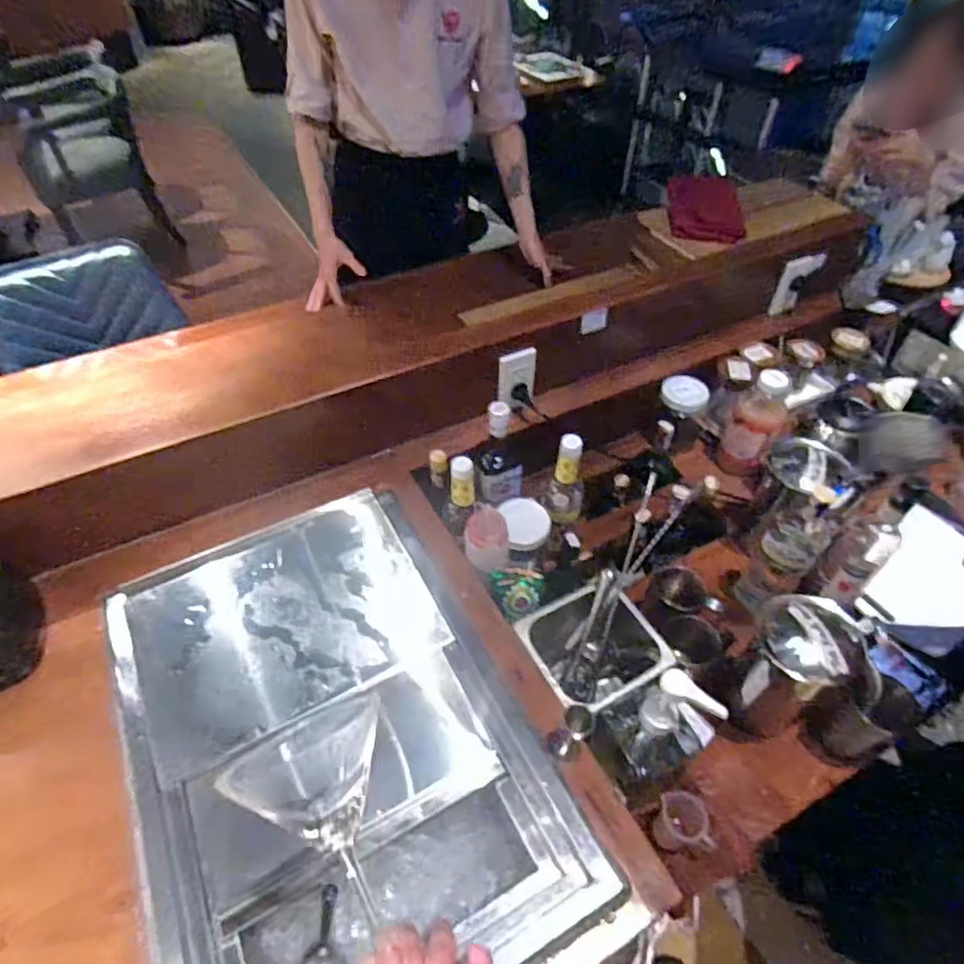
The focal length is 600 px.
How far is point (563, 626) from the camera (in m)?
0.79
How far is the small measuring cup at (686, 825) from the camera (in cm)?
74.5
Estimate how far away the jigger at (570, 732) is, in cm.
68.6
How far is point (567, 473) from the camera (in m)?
0.92
